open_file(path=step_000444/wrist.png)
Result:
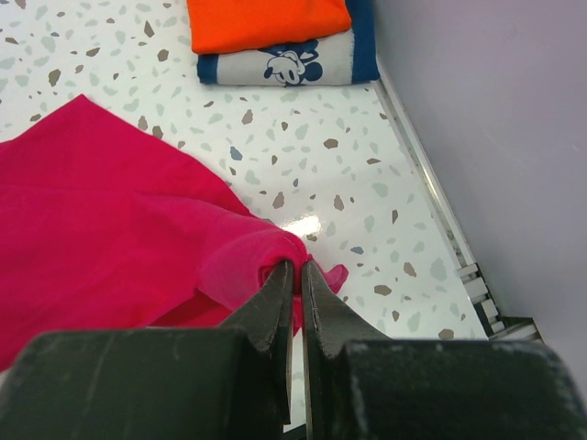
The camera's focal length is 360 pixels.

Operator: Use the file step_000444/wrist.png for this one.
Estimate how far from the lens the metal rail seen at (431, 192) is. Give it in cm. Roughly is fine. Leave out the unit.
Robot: 49
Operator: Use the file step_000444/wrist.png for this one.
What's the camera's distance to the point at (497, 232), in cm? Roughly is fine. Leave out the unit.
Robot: 43
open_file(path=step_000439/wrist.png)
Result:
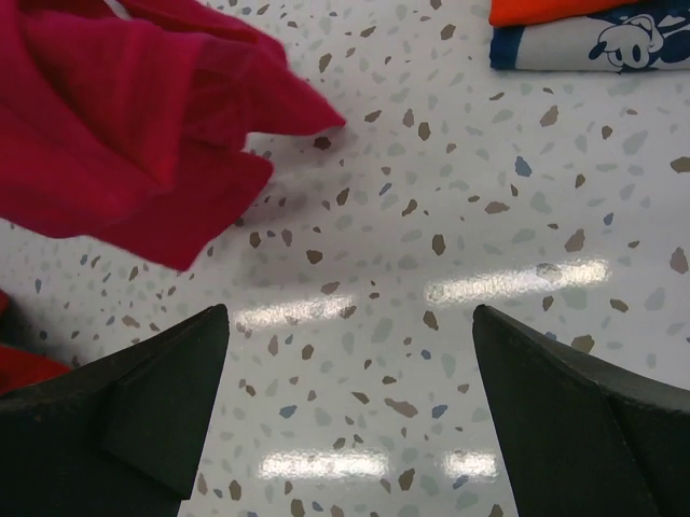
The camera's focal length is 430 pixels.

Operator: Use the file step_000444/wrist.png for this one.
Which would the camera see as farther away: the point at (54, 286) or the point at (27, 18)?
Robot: point at (27, 18)
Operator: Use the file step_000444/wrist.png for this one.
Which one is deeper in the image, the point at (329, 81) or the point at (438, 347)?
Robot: point at (329, 81)
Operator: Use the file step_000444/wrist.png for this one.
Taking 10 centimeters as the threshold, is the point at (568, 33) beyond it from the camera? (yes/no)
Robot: Yes.
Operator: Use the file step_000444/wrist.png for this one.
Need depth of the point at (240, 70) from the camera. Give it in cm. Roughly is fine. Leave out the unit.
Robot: 45
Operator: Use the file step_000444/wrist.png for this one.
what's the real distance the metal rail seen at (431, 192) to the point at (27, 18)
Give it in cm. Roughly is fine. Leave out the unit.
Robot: 59
